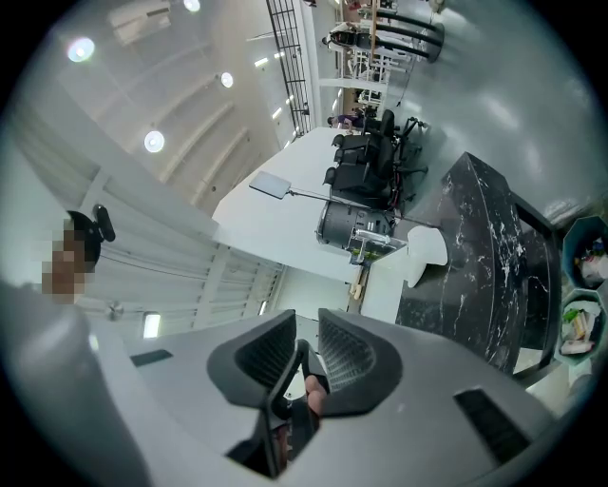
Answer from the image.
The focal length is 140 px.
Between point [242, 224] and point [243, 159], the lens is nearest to point [242, 224].
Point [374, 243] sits 0.68 meters from the camera.
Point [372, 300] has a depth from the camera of 0.65 meters.
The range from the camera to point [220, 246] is 2.28 meters.
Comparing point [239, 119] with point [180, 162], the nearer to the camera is point [180, 162].
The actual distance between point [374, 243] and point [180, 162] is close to 6.11 meters.
